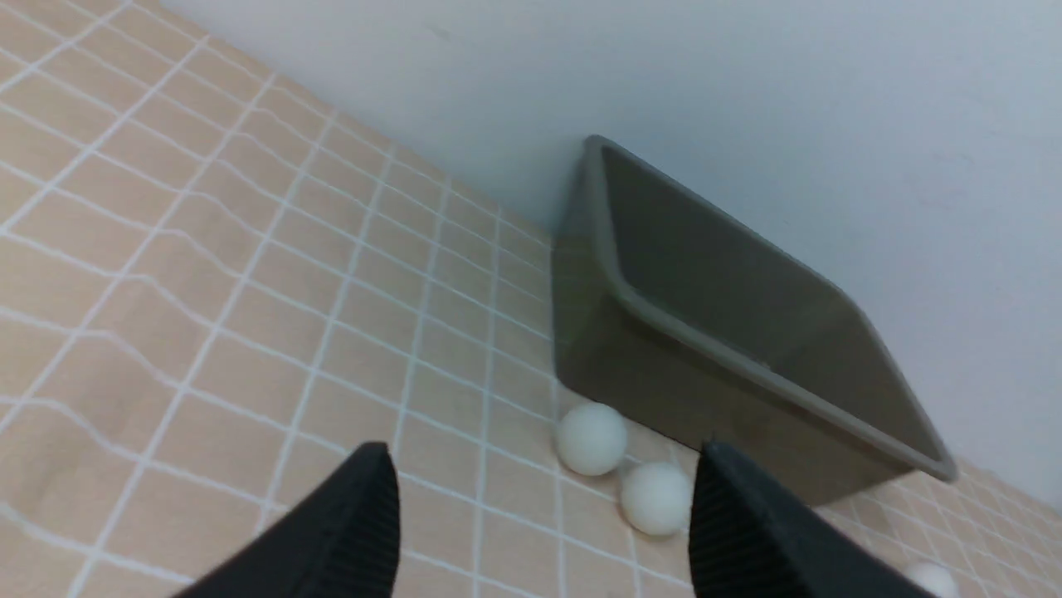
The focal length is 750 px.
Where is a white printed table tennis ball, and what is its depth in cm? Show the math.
Location: (591, 430)
Edge pixels: (591, 403), (591, 475)
Size in pixels = 475 - 403 = 72 px
Real size: about 3.9 cm
Depth = focal length * real size / size in pixels = 750 * 3.9 / 72 = 40.6 cm
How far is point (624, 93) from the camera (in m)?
0.559
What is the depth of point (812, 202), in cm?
61.7
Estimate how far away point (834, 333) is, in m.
0.656
